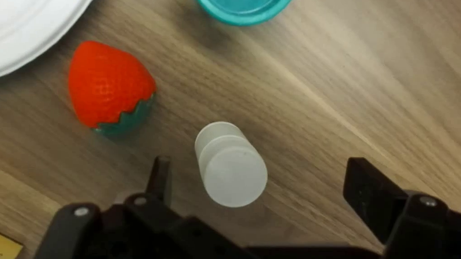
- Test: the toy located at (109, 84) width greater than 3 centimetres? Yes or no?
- yes
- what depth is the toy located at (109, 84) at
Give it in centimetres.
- 16.3 centimetres
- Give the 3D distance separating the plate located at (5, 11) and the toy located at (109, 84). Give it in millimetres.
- 80 millimetres
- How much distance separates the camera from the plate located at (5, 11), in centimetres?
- 18.5 centimetres
